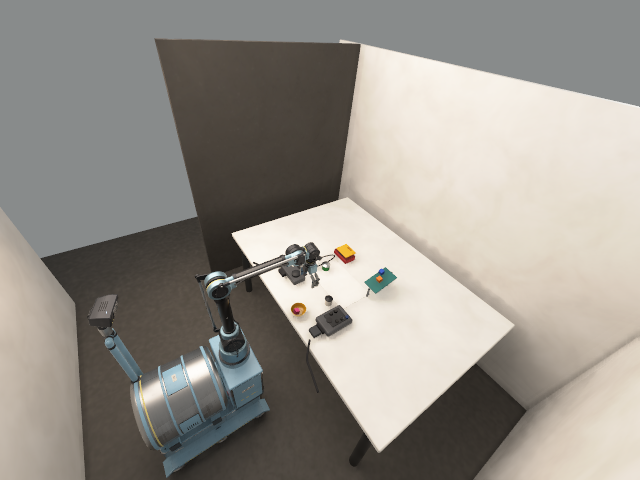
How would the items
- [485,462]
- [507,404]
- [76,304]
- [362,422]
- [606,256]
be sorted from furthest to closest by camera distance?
[76,304] → [507,404] → [485,462] → [606,256] → [362,422]

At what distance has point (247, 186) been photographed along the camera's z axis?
9.034 feet

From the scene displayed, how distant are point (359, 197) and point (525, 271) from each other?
1.78 m

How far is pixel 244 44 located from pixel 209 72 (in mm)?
330

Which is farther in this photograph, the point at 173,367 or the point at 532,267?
the point at 532,267

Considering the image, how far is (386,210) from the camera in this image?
117.27 inches

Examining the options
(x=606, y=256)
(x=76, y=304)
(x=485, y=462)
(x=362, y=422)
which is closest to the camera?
(x=362, y=422)

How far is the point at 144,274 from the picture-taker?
3118mm

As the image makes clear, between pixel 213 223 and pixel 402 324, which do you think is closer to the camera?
pixel 402 324

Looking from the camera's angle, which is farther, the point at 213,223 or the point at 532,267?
the point at 213,223

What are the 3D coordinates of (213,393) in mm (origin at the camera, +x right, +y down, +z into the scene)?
(-643, 927, 1694)

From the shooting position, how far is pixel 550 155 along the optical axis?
5.523 ft

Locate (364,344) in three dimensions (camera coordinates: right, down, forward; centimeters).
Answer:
(29.5, 69.2, 185.8)

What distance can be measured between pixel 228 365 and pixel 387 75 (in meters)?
2.61

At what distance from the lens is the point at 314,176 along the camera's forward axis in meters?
3.18

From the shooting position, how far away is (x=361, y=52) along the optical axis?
259.8 centimetres

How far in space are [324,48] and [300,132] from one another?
71.8cm

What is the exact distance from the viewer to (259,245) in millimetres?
2512

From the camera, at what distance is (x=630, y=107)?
136.7 cm

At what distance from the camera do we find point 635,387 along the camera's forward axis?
1140mm

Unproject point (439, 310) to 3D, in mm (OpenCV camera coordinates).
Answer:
(905, 534, 2124)

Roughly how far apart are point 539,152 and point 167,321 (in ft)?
10.71

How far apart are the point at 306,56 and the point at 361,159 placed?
1115mm
